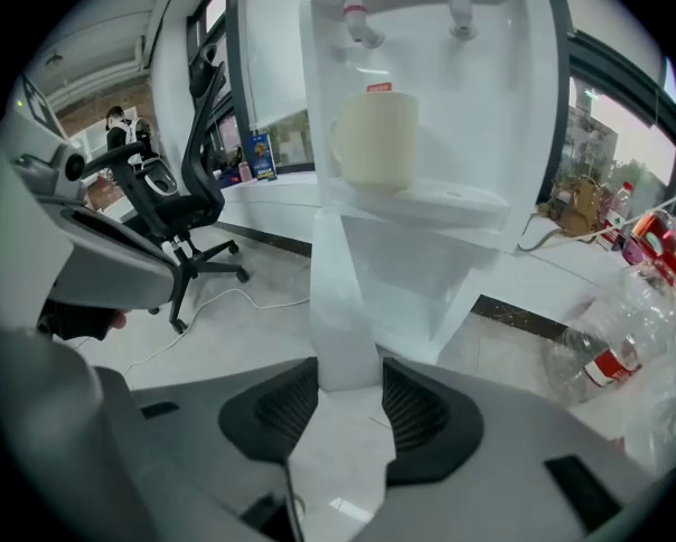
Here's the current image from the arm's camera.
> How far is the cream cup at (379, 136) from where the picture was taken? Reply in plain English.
The cream cup at (379, 136) lies at roughly 4.8in from the camera.
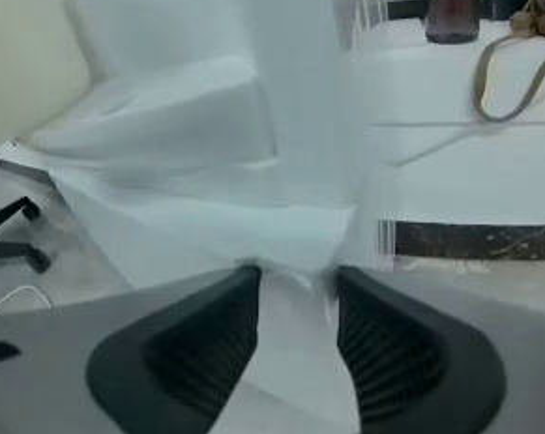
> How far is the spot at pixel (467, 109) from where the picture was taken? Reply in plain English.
The spot at pixel (467, 109) lies at roughly 12.1in from the camera.
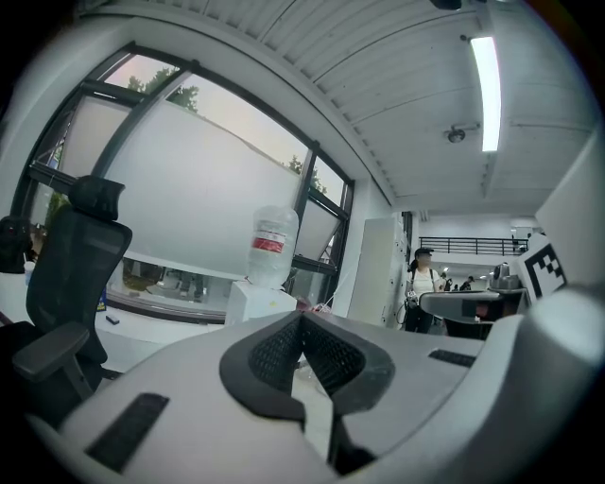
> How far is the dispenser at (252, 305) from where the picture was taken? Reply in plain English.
The dispenser at (252, 305) lies at roughly 23.7in from the camera.
